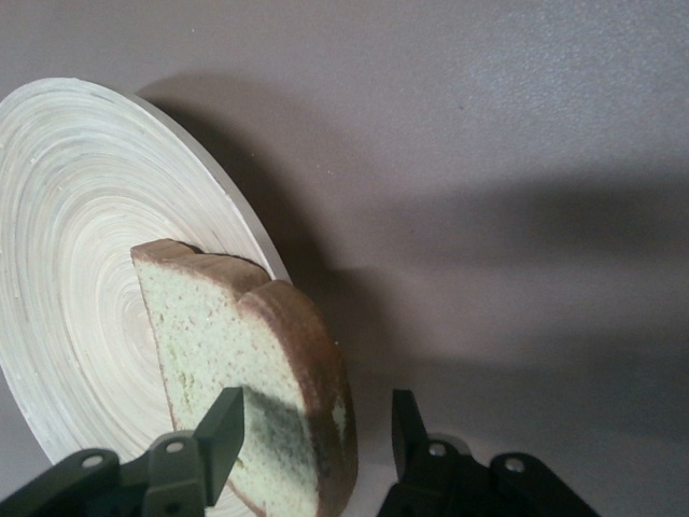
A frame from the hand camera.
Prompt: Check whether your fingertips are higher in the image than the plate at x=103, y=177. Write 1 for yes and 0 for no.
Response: 0.

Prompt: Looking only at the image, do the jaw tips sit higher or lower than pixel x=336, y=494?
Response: In the image, the jaw tips appear higher than pixel x=336, y=494.

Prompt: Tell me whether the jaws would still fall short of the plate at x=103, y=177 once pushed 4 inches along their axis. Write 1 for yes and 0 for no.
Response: 0

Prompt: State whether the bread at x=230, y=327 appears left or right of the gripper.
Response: My answer: left.

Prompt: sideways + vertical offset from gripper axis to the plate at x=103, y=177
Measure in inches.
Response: Shift 5.0 inches to the left and 3.9 inches up.

